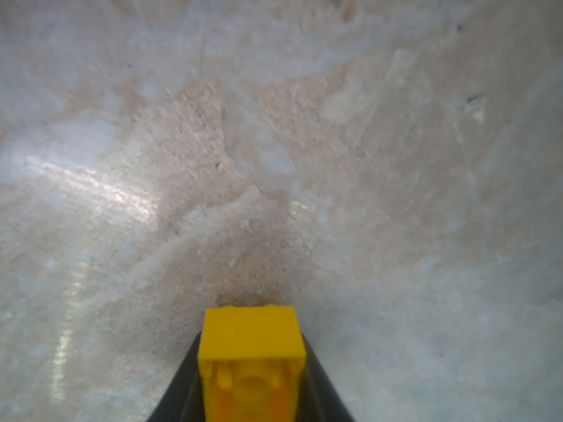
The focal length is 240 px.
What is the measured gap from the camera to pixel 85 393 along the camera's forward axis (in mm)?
91

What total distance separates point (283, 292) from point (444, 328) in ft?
0.26

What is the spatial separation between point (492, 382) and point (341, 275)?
11.4 cm

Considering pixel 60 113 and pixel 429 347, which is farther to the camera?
pixel 429 347

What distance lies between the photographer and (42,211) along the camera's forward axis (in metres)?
0.06

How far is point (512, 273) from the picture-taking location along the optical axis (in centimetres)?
11.3

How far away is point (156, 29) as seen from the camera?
0.186ft

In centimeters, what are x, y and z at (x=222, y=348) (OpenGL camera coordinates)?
(-1.9, -3.9, -7.1)

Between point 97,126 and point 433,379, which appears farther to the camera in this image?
point 433,379

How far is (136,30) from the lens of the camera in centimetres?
5.6

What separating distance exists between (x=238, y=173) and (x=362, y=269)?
60 mm

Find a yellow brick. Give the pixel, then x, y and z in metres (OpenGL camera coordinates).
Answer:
(248,329), at (-0.011, -0.037, -0.077)

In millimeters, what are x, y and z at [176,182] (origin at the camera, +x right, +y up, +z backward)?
(-33, 8, -71)

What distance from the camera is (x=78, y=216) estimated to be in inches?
2.65

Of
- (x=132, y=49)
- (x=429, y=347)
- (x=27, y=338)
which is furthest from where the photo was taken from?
(x=429, y=347)

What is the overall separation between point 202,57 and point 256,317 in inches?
3.03

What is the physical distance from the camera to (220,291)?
8.7 cm

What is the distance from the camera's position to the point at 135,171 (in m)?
0.07
